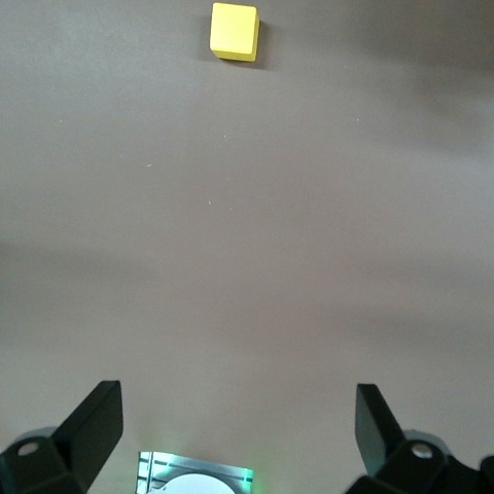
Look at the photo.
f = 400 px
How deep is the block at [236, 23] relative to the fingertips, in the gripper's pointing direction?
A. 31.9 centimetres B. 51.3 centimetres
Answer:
A
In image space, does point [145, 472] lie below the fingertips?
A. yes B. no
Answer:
A
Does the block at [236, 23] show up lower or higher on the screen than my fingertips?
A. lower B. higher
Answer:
B
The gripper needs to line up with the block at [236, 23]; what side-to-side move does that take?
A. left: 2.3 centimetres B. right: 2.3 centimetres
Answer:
A
